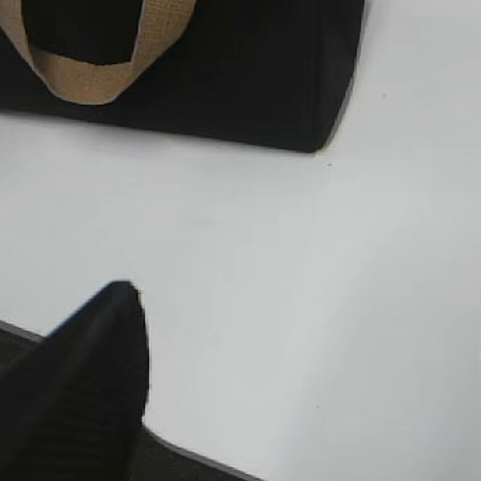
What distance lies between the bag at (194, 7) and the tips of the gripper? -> 26.7 centimetres
